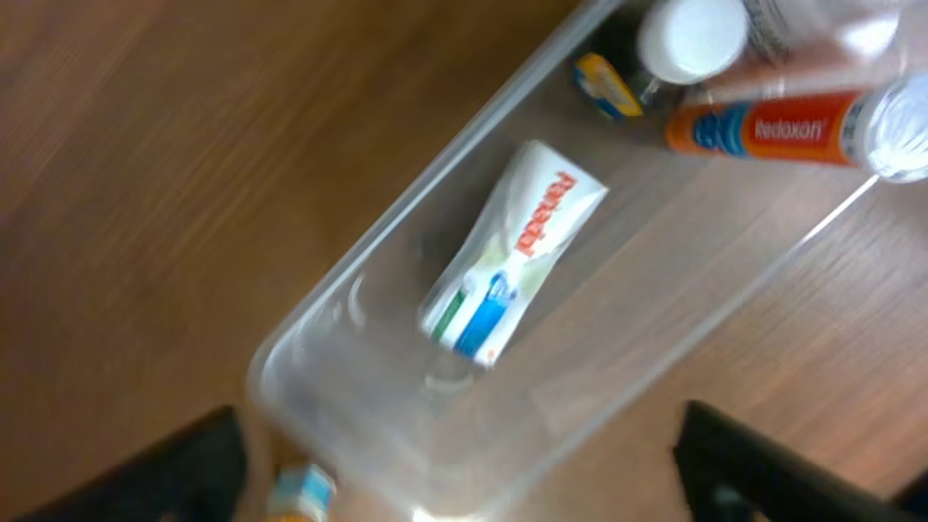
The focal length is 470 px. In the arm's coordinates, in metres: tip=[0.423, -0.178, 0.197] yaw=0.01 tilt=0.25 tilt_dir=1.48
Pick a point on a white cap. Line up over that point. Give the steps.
White cap: at (693, 29)
Spot straight below the gripper: (456, 253)
Error right in the image ≈ 0.080 m
Error up in the image ≈ 0.098 m
Image right, in the arm's axes = (cos(yaw), sin(yaw)) = (cos(0.01), sin(0.01)) = (1.000, 0.010)
Image up, in the arm's axes = (-sin(yaw), cos(yaw)) = (-0.010, 1.000)
Move = error right × image right + error up × image up = 0.080 × (1.000, 0.010) + 0.098 × (-0.010, 1.000) = (0.079, 0.099) m
Goal = tip + move = (0.423, -0.178) + (0.079, 0.099) = (0.502, -0.079) m
Distance to move = √(0.079² + 0.099²) = 0.127 m
Lined up before moving (within 0.02 m)? 0.127 ≥ 0.02, so no
